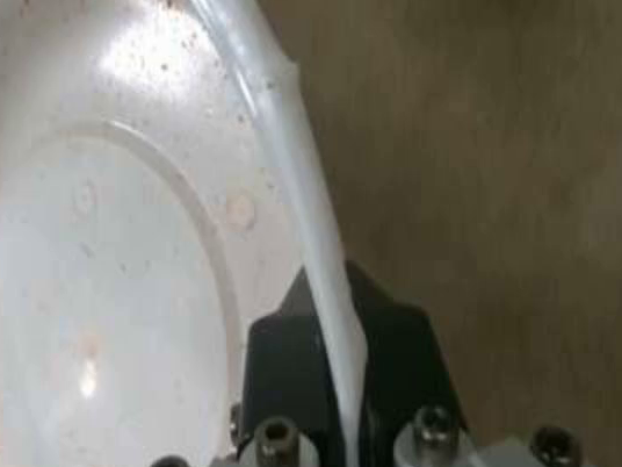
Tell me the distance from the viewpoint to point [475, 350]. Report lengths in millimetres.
around 1046 millimetres

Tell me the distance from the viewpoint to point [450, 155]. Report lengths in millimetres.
around 992 millimetres

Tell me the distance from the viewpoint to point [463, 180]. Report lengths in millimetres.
around 992 millimetres

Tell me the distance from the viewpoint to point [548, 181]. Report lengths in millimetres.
around 937 millimetres

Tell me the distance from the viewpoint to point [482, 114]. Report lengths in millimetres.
around 954 millimetres

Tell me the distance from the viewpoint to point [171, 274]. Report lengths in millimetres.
around 189 millimetres

